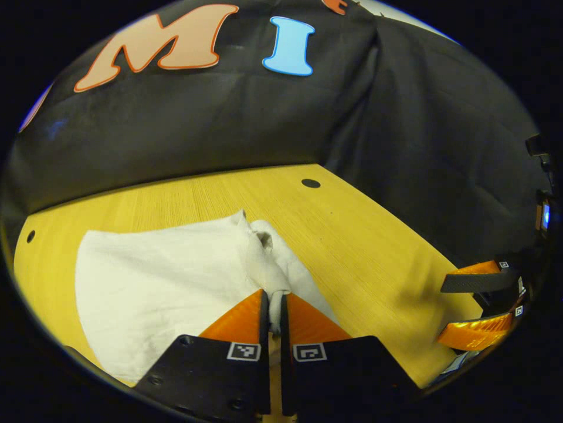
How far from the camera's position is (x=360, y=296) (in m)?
0.237

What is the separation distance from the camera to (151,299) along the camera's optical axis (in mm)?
149

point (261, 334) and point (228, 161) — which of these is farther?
point (228, 161)

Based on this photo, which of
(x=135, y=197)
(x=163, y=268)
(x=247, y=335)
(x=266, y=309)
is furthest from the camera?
(x=135, y=197)

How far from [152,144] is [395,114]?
85.1 cm

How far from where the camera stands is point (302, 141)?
564 mm

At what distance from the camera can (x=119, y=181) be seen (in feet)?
1.071

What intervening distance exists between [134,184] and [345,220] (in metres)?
0.526

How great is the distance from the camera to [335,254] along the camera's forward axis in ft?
1.000

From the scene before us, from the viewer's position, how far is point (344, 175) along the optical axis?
71.4cm

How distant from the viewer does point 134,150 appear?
30.7 cm

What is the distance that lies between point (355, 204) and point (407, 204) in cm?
42.5

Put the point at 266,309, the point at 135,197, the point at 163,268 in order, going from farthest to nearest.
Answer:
the point at 135,197
the point at 163,268
the point at 266,309

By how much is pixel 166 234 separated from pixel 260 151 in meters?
0.371

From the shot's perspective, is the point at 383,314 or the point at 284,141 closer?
the point at 383,314

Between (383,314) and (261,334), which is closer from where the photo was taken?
(261,334)

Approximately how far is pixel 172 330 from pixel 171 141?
1.366ft

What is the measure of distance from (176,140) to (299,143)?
367mm

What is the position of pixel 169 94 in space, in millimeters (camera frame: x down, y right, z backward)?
(-289, -238, -272)

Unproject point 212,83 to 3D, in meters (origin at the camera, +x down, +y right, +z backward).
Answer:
(-0.329, -0.152, -0.309)

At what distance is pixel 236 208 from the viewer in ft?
1.211

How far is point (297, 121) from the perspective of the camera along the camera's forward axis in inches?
19.82

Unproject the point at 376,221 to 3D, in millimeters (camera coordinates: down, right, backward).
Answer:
(27, 231, -413)
